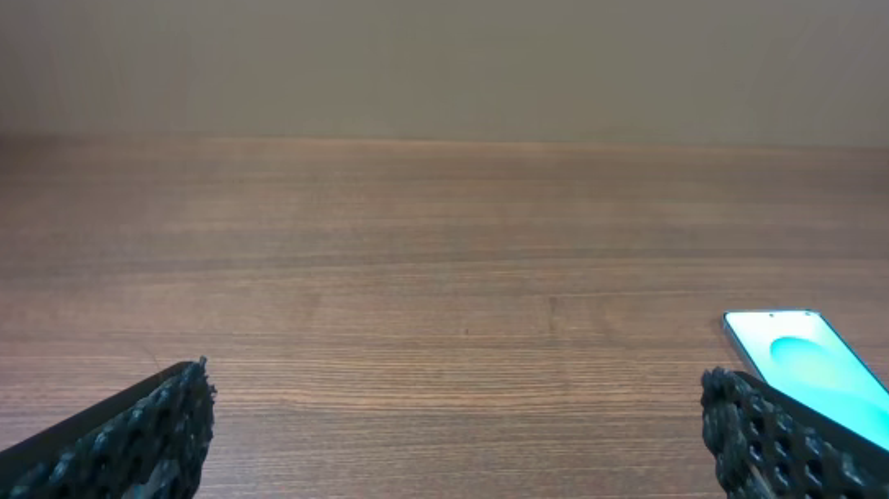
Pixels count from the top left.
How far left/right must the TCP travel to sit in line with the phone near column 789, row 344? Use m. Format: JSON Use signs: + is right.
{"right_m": 0.209}
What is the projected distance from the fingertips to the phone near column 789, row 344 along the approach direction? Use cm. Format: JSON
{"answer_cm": 19.8}
